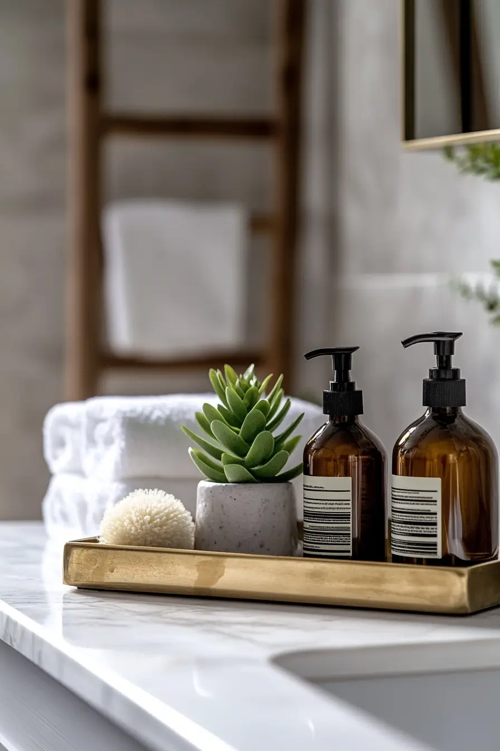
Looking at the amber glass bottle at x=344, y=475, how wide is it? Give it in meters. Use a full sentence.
The amber glass bottle at x=344, y=475 is roughly 0.07 m across.
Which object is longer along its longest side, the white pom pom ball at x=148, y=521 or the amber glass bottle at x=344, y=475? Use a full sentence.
Out of the white pom pom ball at x=148, y=521 and the amber glass bottle at x=344, y=475, the one that is bigger in person is the amber glass bottle.
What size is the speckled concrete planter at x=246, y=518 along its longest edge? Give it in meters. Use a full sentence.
In real life, the speckled concrete planter at x=246, y=518 is about 0.09 m long.
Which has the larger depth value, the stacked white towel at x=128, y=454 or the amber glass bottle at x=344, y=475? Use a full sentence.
Between the amber glass bottle at x=344, y=475 and the stacked white towel at x=128, y=454, the one that lies farther from the camera is the stacked white towel.
